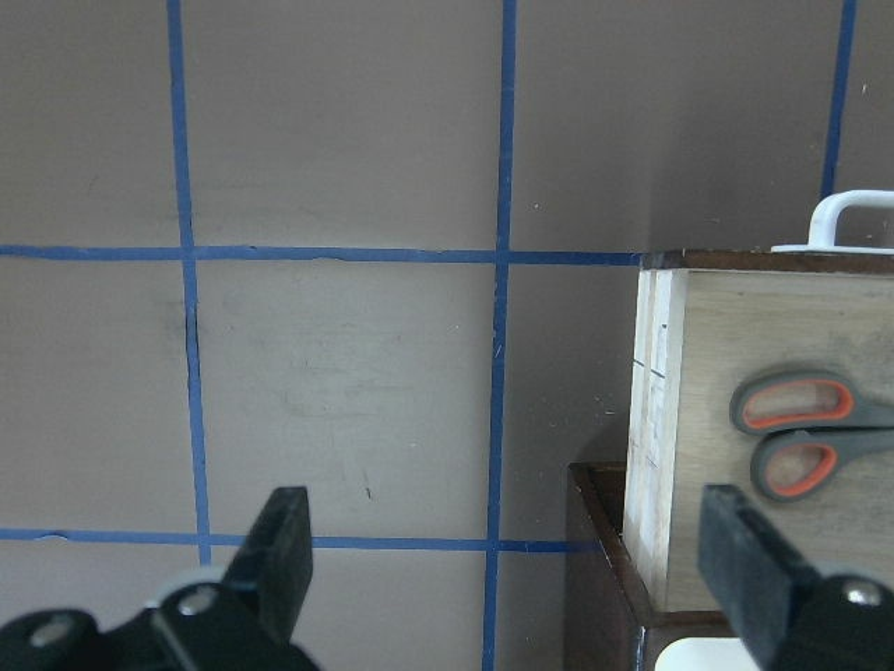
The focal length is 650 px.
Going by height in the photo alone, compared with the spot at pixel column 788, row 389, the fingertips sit lower.
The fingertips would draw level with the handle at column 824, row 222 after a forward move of 293mm.
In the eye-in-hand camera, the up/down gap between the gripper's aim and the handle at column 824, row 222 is 54mm up.
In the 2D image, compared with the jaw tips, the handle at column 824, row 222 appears higher.
